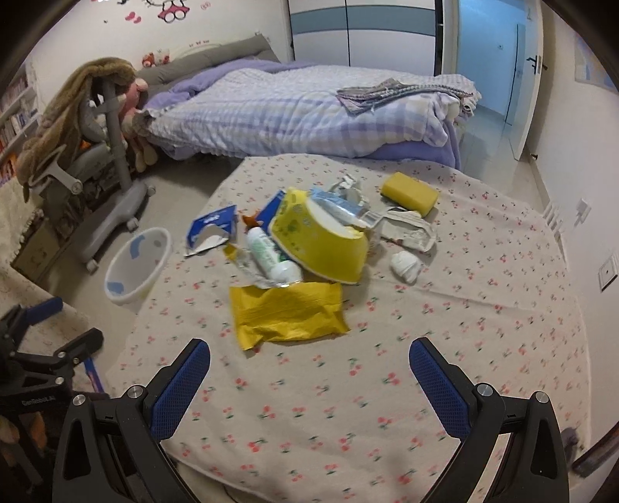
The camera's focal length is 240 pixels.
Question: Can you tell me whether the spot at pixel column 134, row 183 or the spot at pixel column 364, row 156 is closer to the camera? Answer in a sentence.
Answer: I'd say the spot at pixel column 364, row 156.

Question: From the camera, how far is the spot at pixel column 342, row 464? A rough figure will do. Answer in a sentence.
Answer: That's 17 cm.

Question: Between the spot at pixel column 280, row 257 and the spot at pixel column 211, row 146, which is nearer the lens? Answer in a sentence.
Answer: The spot at pixel column 280, row 257 is nearer.

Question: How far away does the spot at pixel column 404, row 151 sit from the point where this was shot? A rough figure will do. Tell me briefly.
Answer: Looks like 43 cm.

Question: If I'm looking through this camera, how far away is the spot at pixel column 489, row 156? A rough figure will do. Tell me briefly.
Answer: Around 123 cm.

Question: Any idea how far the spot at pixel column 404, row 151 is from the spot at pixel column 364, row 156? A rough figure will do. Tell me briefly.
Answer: Approximately 9 cm.

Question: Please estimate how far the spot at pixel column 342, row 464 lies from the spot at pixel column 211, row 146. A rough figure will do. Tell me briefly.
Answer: Best guess: 98 cm.

